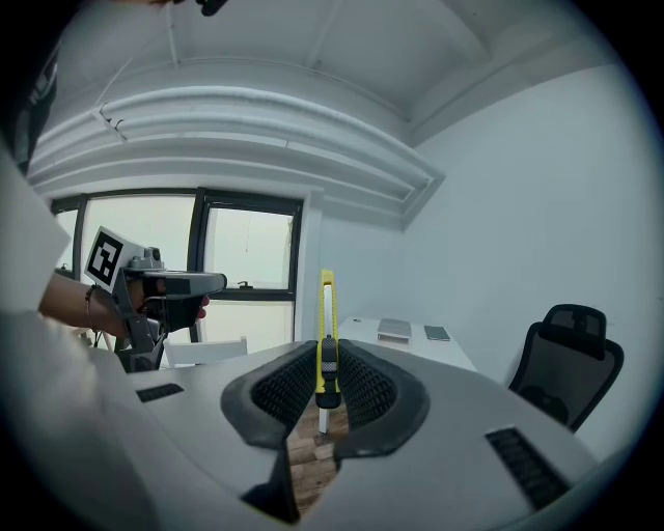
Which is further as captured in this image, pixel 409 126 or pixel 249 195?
pixel 409 126

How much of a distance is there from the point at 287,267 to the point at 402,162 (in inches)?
52.68

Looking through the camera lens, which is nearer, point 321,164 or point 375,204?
point 321,164

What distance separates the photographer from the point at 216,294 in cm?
115.7

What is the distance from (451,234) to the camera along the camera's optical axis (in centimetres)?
106.5

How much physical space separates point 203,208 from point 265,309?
1.05 metres

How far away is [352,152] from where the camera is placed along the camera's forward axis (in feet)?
3.25

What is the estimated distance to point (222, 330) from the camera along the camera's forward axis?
1.21 metres

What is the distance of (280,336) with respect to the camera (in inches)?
55.45

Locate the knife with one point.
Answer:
(327,337)

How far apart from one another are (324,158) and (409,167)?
71.5 centimetres

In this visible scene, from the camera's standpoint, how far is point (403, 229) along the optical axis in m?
1.58

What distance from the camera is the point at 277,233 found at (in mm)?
1381

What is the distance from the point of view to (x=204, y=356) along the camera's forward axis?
0.50 meters

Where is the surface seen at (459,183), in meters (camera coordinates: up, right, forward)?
(0.645, 1.026, 0.977)

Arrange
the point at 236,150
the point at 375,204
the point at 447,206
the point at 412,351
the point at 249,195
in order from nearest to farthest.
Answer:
the point at 412,351 < the point at 236,150 < the point at 447,206 < the point at 249,195 < the point at 375,204

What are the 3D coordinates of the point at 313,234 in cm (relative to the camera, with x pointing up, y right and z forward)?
(21.4, -13.7, 117.8)

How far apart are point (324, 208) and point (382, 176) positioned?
641 millimetres
